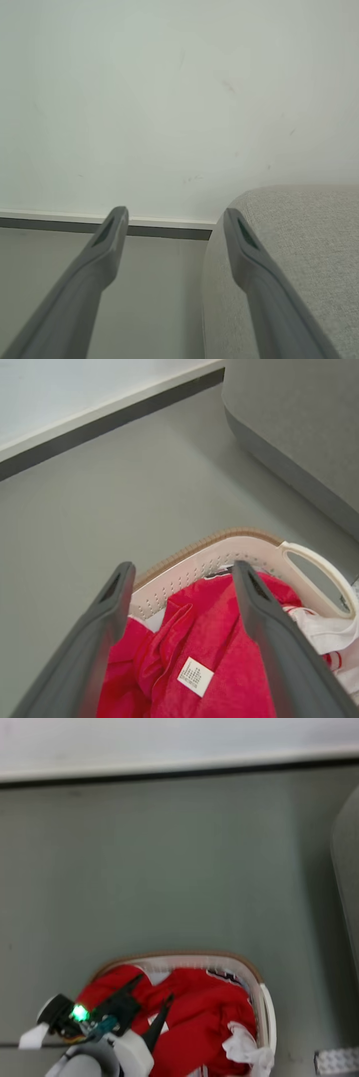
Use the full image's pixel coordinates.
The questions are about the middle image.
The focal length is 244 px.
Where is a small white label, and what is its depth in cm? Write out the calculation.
Location: (196, 675)
Opposite edges: (182, 668), (208, 685)
Size in pixels = √((208 - 182)² + (685 - 668)²) = 31 px
Real size ≈ 3.2 cm
Distance from the camera = focal length · real size / size in pixels = 244 · 3.2 / 31 = 25.2 cm
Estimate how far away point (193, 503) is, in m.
0.515
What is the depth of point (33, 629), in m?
0.394
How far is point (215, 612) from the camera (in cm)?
29.7
